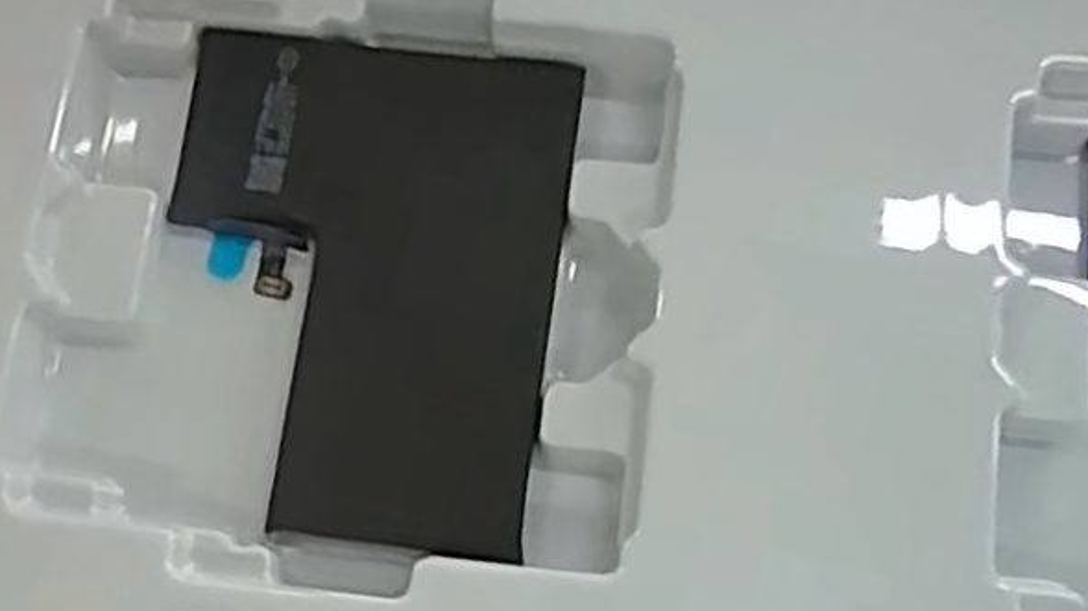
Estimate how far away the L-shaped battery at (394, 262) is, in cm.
17.6
